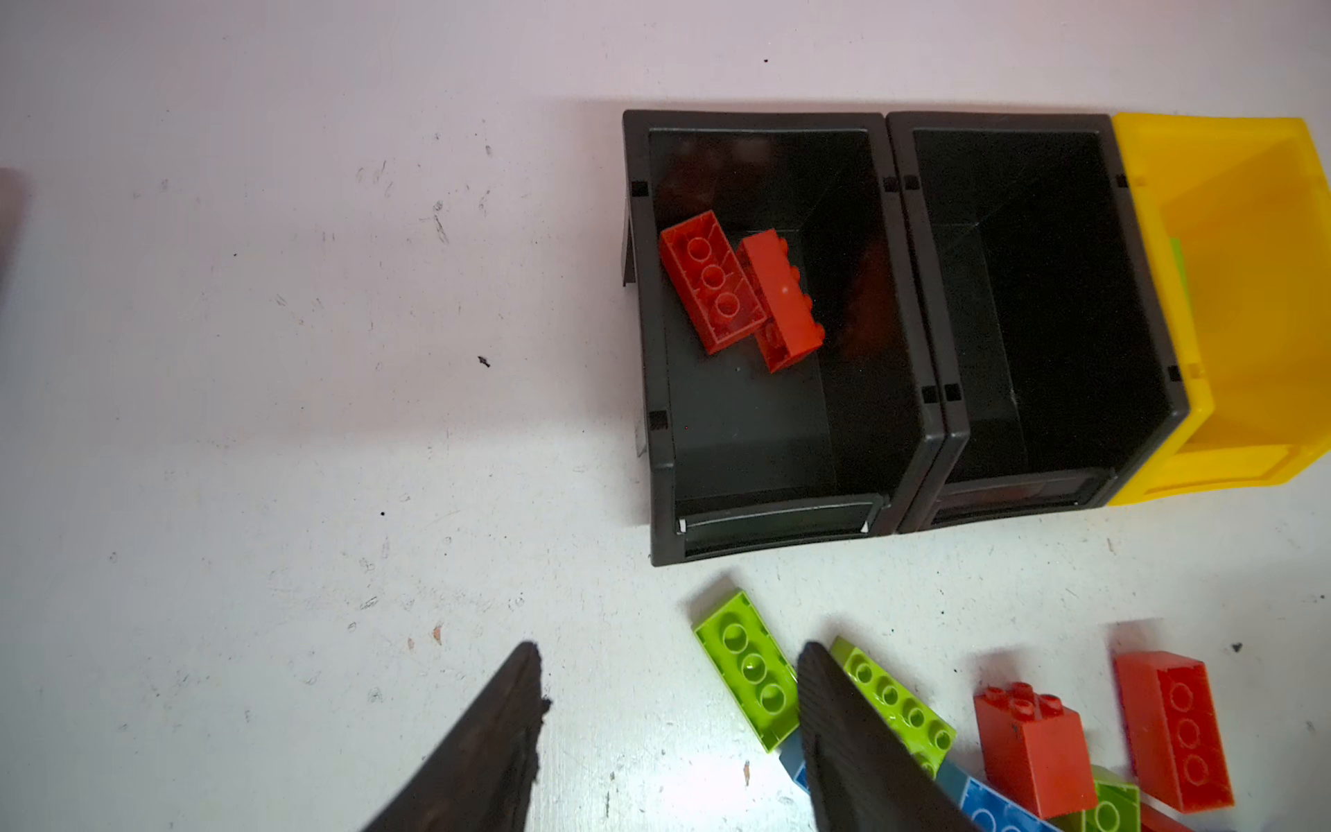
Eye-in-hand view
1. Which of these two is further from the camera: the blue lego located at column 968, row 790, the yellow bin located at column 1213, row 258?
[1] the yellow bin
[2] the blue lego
[1] the yellow bin
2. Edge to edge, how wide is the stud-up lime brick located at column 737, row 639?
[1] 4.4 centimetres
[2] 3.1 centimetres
[2] 3.1 centimetres
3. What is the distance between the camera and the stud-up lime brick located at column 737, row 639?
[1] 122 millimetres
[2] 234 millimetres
[2] 234 millimetres
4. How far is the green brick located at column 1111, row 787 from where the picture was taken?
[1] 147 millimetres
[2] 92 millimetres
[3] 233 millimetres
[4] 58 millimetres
[3] 233 millimetres
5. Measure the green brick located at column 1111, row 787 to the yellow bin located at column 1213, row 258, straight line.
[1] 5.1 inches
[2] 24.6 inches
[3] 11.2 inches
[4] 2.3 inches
[3] 11.2 inches
